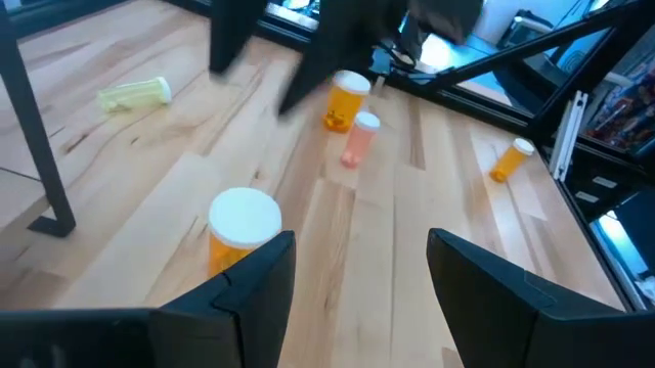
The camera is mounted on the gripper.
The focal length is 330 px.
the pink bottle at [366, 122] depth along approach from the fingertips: 25 cm
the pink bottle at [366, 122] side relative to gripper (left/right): right
